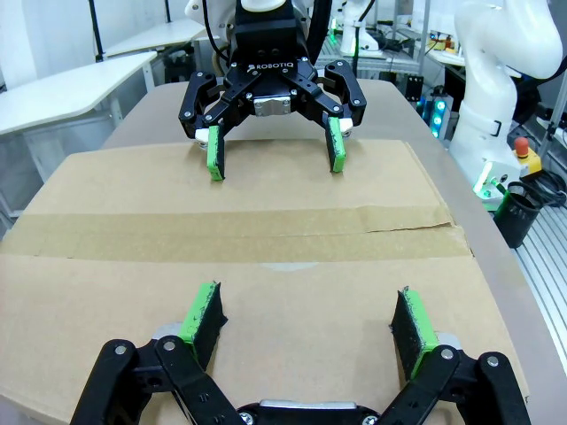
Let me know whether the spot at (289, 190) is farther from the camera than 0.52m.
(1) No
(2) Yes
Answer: 1
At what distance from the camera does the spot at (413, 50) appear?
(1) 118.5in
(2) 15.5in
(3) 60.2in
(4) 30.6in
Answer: 3
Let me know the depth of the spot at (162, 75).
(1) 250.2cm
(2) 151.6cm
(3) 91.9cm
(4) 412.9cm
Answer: 1
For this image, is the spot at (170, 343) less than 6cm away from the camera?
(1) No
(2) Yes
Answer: 1
